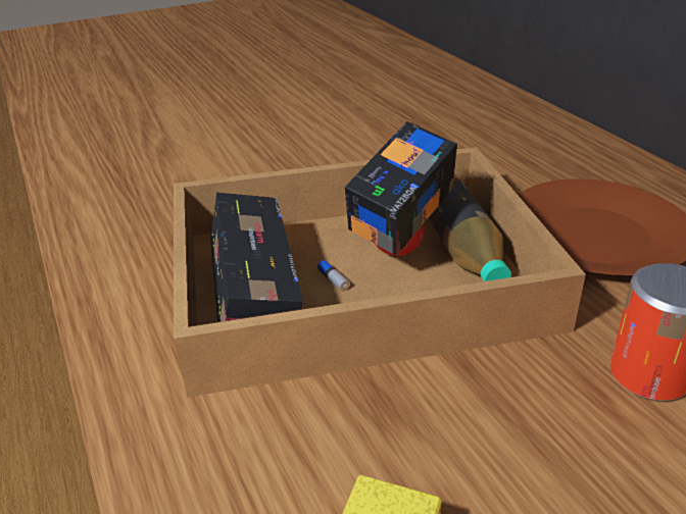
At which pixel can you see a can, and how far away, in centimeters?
(664, 330), 58.4 centimeters

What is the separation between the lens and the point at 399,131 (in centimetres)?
77.1

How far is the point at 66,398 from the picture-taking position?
192.2 cm

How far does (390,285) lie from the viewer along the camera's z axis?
0.79 metres

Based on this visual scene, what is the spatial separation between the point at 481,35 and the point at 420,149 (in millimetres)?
705

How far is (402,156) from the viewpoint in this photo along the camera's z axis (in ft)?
2.45

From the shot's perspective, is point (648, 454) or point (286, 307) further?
point (286, 307)

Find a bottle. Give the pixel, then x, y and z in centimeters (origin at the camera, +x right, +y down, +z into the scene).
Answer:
[470, 234], at (14.3, -2.6, 76.7)

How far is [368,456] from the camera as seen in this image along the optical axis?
23.23 inches

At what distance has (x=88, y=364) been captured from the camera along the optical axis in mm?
697

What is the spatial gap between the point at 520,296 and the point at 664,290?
0.13 m

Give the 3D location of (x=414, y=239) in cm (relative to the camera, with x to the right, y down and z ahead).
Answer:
(8.5, -2.1, 80.5)

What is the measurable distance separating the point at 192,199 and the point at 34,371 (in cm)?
142.2

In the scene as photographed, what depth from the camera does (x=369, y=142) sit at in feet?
3.65

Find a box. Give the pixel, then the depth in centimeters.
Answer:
[400,187], 72.1 centimeters

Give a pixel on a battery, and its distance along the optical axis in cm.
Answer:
[334, 275], 78.3 cm

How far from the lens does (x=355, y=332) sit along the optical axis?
2.142 ft

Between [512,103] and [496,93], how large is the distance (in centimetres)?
5.5

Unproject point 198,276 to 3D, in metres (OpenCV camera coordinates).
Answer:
(-0.172, 0.024, 0.812)

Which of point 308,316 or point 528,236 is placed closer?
point 308,316
